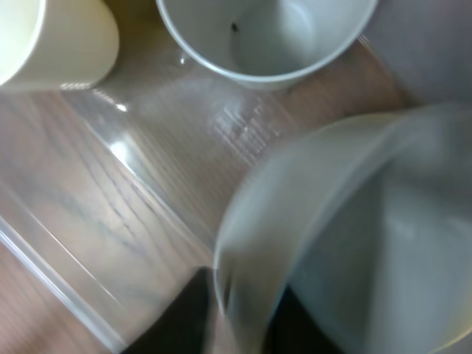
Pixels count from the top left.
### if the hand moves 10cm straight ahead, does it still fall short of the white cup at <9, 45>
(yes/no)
No

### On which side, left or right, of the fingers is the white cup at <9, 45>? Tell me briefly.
For the white cup at <9, 45>, it's left.

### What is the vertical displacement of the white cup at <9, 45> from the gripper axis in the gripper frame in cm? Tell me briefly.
Shift 7cm up to line up.

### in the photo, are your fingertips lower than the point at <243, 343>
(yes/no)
No.

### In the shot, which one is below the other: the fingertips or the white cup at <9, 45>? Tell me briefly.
In the shot, the fingertips are below the white cup at <9, 45>.

